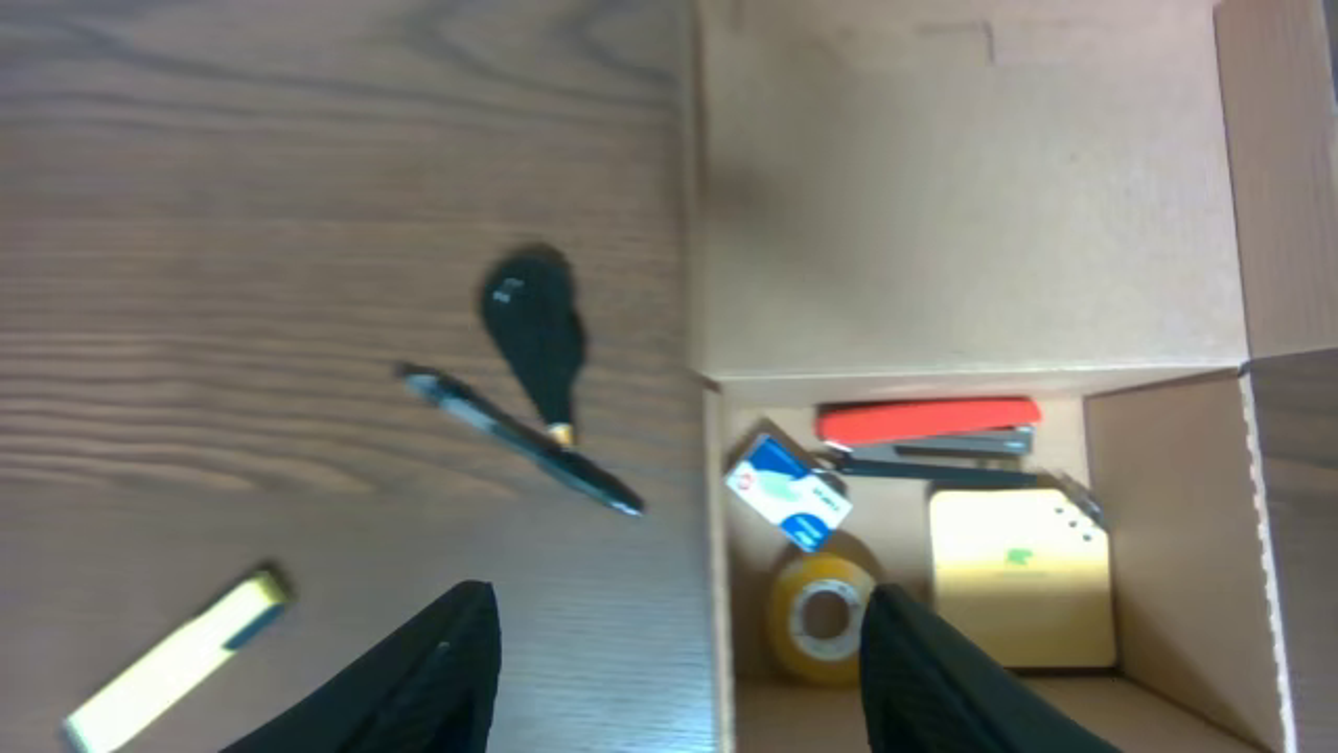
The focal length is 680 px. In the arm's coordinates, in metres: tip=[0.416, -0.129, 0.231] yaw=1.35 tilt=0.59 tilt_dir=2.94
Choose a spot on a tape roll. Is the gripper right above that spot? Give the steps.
Tape roll: pixel (820, 657)
Where the gripper would land: (676, 509)
Gap right in the picture ≈ 0.066 m
Gap up in the picture ≈ -0.064 m
Picture right, in the arm's axes = (cos(yaw), sin(yaw)) = (cos(1.35), sin(1.35)) = (0.219, 0.976)
Picture up, in the arm's axes = (-sin(yaw), cos(yaw)) = (-0.976, 0.219)
Move = gap right · picture right + gap up · picture up = 0.066 · (0.219, 0.976) + (-0.064) · (-0.976, 0.219) = (0.077, 0.050) m
New position = tip + move = (0.416, -0.129) + (0.077, 0.050) = (0.493, -0.079) m
Length of the move = √(0.077² + 0.050²) = 0.092 m
Lined up (within 0.02 m)? 0.092 ≥ 0.02, so no
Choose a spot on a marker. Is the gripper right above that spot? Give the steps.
Marker: pixel (433, 385)
Where the gripper would land: (676, 509)
Gap right in the picture ≈ -0.123 m
Gap up in the picture ≈ 0.060 m
Picture right, in the arm's axes = (cos(yaw), sin(yaw)) = (cos(1.35), sin(1.35)) = (0.219, 0.976)
Picture up, in the arm's axes = (-sin(yaw), cos(yaw)) = (-0.976, 0.219)
Move = gap right · picture right + gap up · picture up = -0.123 · (0.219, 0.976) + 0.060 · (-0.976, 0.219) = (-0.085, -0.107) m
New position = tip + move = (0.416, -0.129) + (-0.085, -0.107) = (0.331, -0.236) m
Length of the move = √((-0.085)² + (-0.107)²) = 0.137 m
Lined up (within 0.02 m)? 0.137 ≥ 0.02, so no
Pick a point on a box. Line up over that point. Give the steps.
Box: pixel (1014, 199)
Where the gripper would land: (676, 509)
Gap right in the picture ≈ 0.120 m
Gap up in the picture ≈ 0.117 m
Picture right, in the arm's axes = (cos(yaw), sin(yaw)) = (cos(1.35), sin(1.35)) = (0.219, 0.976)
Picture up, in the arm's axes = (-sin(yaw), cos(yaw)) = (-0.976, 0.219)
Move = gap right · picture right + gap up · picture up = 0.120 · (0.219, 0.976) + 0.117 · (-0.976, 0.219) = (-0.088, 0.143) m
New position = tip + move = (0.416, -0.129) + (-0.088, 0.143) = (0.328, 0.014) m
Length of the move = √((-0.088)² + 0.143²) = 0.168 m
Lined up before the move (within 0.02 m)? 0.168 ≥ 0.02, so no
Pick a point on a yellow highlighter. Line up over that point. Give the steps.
Yellow highlighter: pixel (193, 651)
Where the gripper would land: (676, 509)
Gap right in the picture ≈ -0.230 m
Gap up in the picture ≈ -0.070 m
Picture right, in the arm's axes = (cos(yaw), sin(yaw)) = (cos(1.35), sin(1.35)) = (0.219, 0.976)
Picture up, in the arm's axes = (-sin(yaw), cos(yaw)) = (-0.976, 0.219)
Move = gap right · picture right + gap up · picture up = -0.230 · (0.219, 0.976) + (-0.070) · (-0.976, 0.219) = (0.018, -0.240) m
New position = tip + move = (0.416, -0.129) + (0.018, -0.240) = (0.434, -0.369) m
Length of the move = √(0.018² + (-0.240)²) = 0.241 m
Lined up before the move (within 0.02 m)? 0.241 ≥ 0.02, so no
